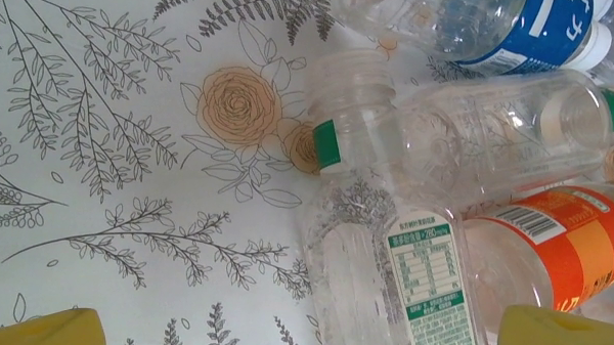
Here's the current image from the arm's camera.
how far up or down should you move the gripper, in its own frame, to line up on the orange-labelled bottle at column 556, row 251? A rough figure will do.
Down by 3 centimeters
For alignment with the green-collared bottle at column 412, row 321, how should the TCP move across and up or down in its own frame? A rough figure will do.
Right by 4 centimeters, down by 4 centimeters
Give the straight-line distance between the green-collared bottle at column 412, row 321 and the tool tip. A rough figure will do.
6 centimeters
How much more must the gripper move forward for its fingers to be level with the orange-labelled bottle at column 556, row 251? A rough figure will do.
7 centimeters
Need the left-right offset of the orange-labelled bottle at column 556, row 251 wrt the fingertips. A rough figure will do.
Right by 11 centimeters
